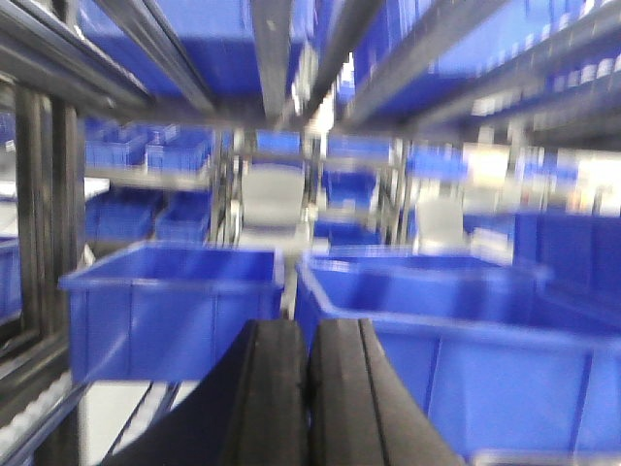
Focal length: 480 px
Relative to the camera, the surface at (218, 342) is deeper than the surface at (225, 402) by 70.1 cm.
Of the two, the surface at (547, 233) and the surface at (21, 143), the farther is the surface at (547, 233).
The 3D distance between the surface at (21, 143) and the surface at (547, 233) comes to 106.0 cm.
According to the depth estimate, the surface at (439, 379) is 57.6 cm from the camera.
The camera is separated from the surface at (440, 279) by 97.6 cm.
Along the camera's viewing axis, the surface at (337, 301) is 99.6 cm out.
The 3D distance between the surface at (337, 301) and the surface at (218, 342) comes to 30.1 cm.
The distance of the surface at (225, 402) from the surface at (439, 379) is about 55.2 cm.
